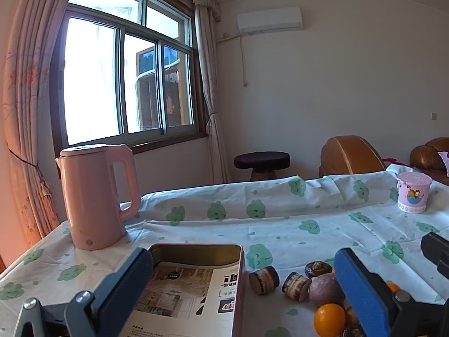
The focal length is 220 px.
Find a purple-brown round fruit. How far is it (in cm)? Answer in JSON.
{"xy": [325, 290], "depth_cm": 21.4}
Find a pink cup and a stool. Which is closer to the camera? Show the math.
Pink cup: pixel (413, 183), depth ≈ 40.2 cm
Stool: pixel (263, 164), depth ≈ 214.7 cm
Compare the depths: 40.2 < 214.7
Answer: pink cup
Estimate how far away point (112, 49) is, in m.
1.16
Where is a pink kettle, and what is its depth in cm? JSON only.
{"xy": [96, 216], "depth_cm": 38.1}
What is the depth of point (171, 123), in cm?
203.2
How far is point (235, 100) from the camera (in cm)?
254.8
